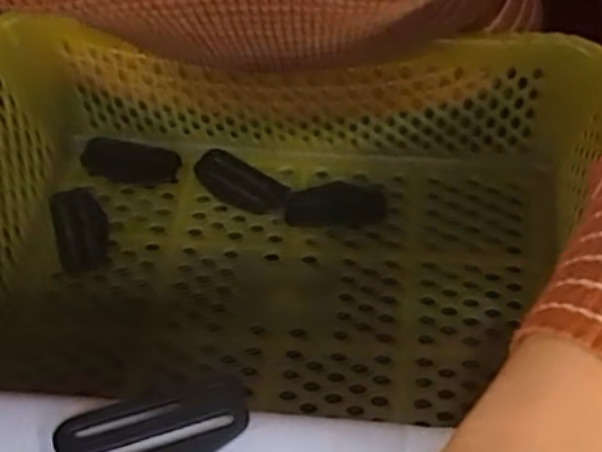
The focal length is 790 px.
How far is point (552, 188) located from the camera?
0.474 meters

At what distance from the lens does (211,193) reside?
50.0cm

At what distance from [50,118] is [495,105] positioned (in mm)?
269

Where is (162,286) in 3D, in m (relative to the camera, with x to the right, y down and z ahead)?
(-0.078, 0.035, 0.465)

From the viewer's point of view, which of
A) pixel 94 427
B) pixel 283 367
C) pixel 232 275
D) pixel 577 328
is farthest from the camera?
pixel 232 275

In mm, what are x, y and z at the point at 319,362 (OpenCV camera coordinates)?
(11, 73, 422)

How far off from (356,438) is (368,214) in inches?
9.63

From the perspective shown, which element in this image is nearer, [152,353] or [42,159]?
[152,353]

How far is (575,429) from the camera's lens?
19.2 cm

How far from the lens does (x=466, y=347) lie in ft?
1.362

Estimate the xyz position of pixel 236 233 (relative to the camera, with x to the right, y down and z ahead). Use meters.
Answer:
(-0.038, 0.005, 0.482)

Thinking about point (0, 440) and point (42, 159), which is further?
point (42, 159)

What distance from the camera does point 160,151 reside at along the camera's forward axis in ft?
1.705

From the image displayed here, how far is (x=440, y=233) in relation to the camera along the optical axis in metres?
0.465

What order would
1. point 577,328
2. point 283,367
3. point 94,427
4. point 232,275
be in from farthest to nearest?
point 232,275, point 283,367, point 94,427, point 577,328

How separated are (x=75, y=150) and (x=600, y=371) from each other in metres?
0.398

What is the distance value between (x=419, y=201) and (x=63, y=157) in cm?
22.3

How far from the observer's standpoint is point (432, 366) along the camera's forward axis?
41.1 cm

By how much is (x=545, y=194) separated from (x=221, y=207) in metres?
0.199

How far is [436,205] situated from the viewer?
0.477 m

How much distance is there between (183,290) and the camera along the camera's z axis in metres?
0.462

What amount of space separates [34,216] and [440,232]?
0.793ft
